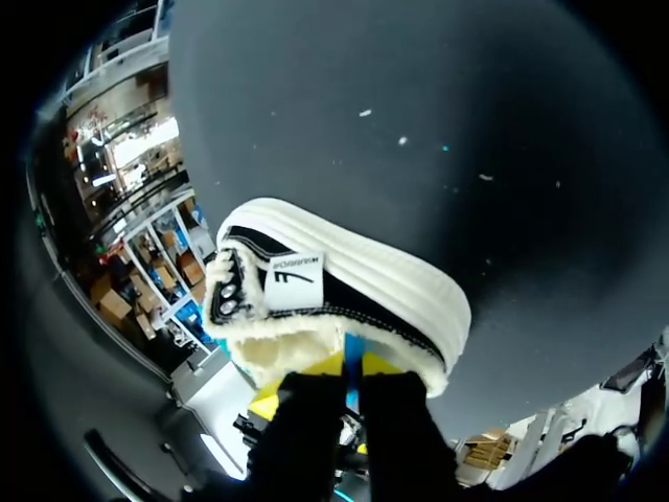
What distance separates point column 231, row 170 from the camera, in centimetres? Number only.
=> 20.4
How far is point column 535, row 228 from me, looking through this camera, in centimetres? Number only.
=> 6.4
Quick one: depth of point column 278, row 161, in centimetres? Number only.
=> 14.4
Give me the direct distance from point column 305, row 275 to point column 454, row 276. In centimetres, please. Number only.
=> 7.9
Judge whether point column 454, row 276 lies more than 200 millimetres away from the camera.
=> Nope.
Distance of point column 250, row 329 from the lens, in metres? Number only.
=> 0.102
